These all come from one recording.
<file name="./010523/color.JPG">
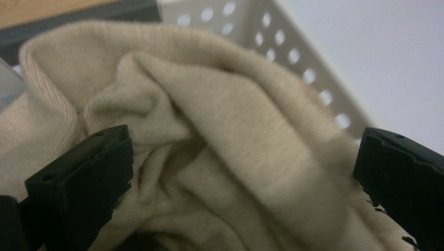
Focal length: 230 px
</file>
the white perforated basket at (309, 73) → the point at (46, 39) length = 13.0 centimetres
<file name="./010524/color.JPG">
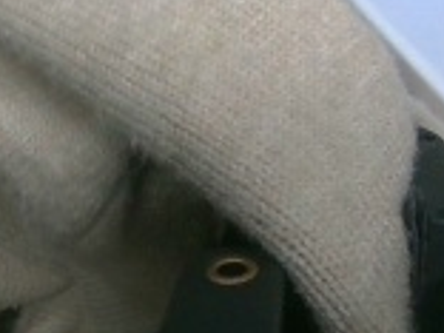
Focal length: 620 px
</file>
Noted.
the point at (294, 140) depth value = 8.3 centimetres
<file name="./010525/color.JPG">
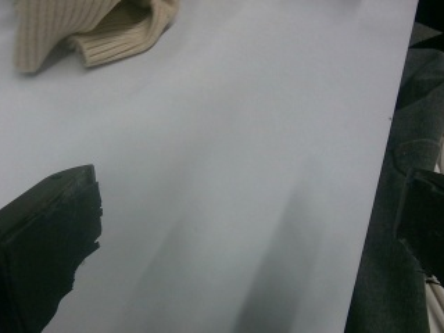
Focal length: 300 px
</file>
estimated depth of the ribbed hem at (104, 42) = 16.6 centimetres
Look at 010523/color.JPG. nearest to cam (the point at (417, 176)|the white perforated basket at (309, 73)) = the point at (417, 176)
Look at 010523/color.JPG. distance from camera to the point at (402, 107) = 21.1 centimetres
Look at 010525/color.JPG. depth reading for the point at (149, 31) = 18.2 centimetres
